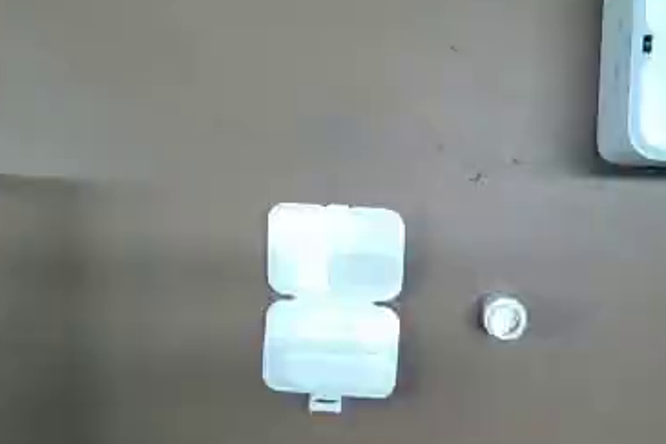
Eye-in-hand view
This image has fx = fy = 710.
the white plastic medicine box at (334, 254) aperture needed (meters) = 0.10
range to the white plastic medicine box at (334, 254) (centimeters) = 57
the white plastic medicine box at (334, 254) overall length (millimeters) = 165
